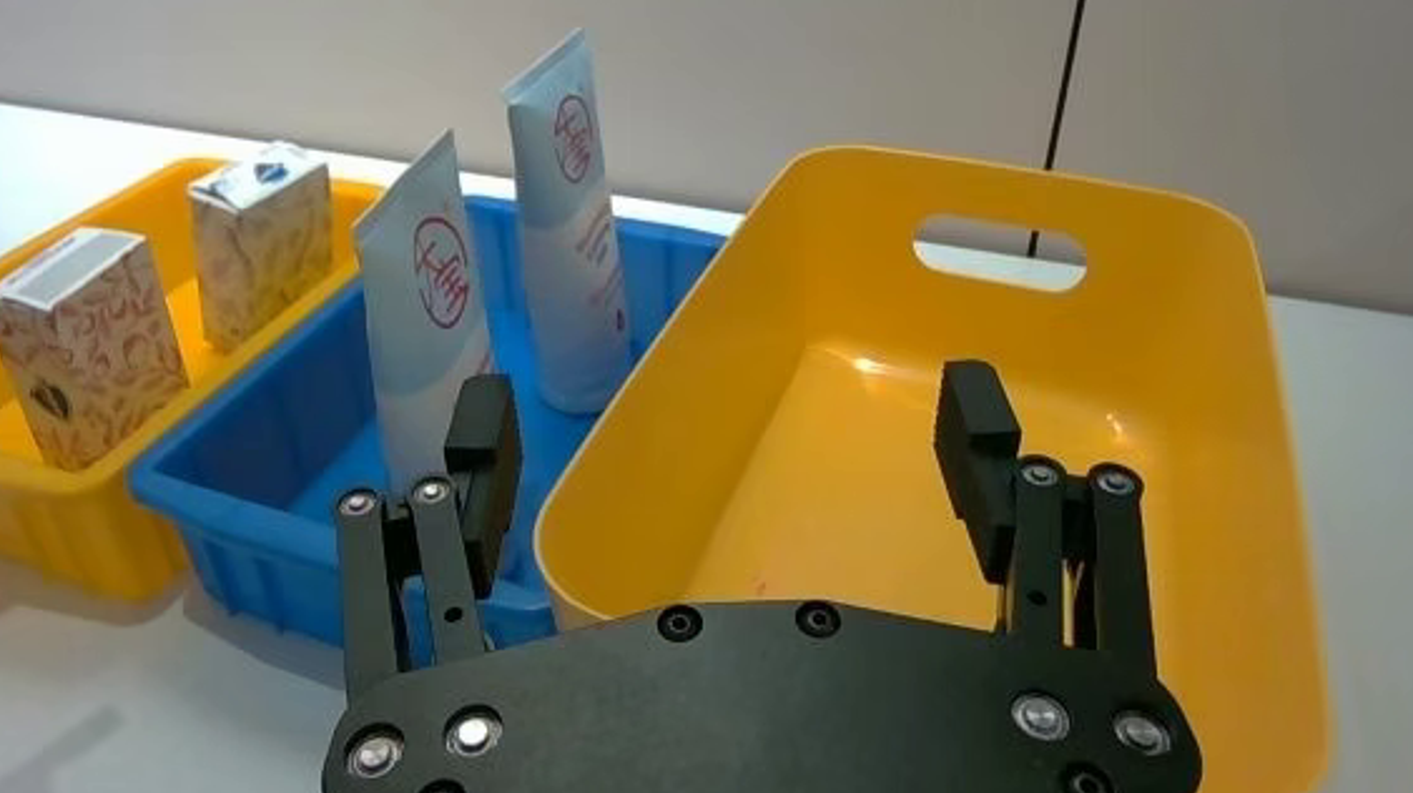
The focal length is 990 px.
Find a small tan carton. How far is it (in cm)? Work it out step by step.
Location: (259, 247)
Endpoints: (197, 250), (329, 242)
Span in pixels = √((329 - 197)² + (250 - 242)²) = 132 px
Real span ≈ 6.4 cm
Depth = focal length × real span / span in pixels = 990 × 6.4 / 132 = 48.0 cm
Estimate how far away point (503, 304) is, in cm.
52.4
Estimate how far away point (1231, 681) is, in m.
0.272
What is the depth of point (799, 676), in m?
0.111
